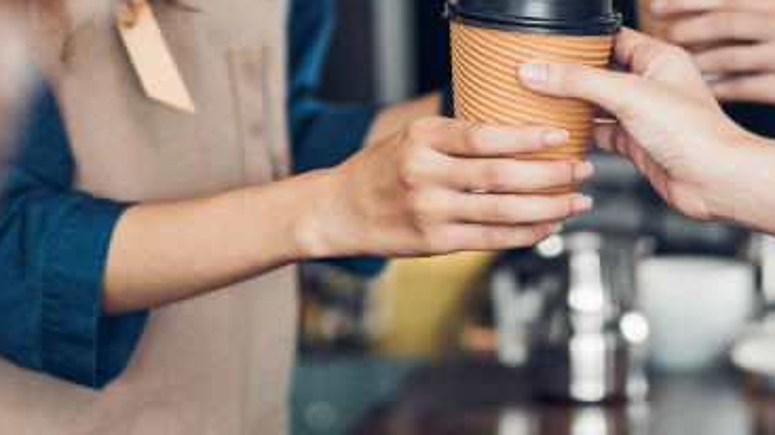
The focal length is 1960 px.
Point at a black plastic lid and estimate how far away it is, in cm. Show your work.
Position in the image: (535, 9)
Endpoints: (446, 3), (621, 15)
Size in the image = √((621 - 446)² + (15 - 3)²) = 175 px
Physical size ≈ 9.1 cm
Distance = focal length × physical size / size in the image = 1960 × 9.1 / 175 = 101.9 cm
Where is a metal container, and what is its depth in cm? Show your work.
Position in the image: (575, 315)
Endpoints: (550, 239), (602, 402)
Size in the image = √((602 - 550)² + (402 - 239)²) = 171 px
Physical size ≈ 13.0 cm
Distance = focal length × physical size / size in the image = 1960 × 13.0 / 171 = 149.0 cm
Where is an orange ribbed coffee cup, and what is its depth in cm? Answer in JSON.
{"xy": [520, 39], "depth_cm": 101.0}
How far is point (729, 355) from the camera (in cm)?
156.4
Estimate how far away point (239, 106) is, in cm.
128.1
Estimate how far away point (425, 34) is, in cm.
175.8
